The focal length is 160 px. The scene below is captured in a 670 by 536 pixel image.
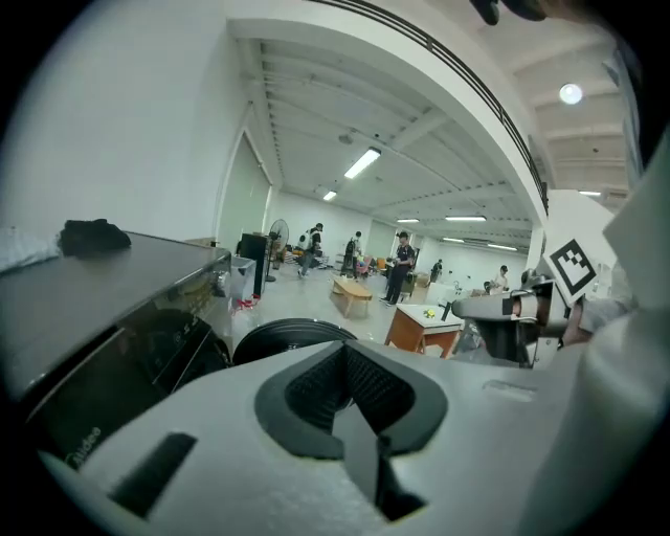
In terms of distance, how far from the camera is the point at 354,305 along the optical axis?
325.3 cm

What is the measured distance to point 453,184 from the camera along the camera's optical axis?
256.8cm

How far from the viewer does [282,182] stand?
5061mm

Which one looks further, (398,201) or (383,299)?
(398,201)

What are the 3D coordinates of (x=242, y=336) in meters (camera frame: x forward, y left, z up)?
(0.880, 0.625, -0.463)

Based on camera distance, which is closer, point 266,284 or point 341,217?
point 266,284

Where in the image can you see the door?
[108, 379]

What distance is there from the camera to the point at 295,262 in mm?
5534

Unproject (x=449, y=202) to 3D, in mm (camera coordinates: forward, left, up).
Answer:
(3427, -2848, 1618)

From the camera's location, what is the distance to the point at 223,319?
0.360 m

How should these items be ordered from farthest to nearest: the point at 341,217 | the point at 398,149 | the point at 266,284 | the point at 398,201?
the point at 341,217, the point at 398,201, the point at 266,284, the point at 398,149

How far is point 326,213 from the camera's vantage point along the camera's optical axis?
5.281 m

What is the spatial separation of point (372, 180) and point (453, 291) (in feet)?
13.792

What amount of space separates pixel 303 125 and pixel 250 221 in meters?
2.454

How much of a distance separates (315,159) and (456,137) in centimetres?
276.6

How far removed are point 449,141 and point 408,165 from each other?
3.340ft

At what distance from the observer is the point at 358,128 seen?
6.095 feet

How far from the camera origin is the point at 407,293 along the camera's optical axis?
4.676 m
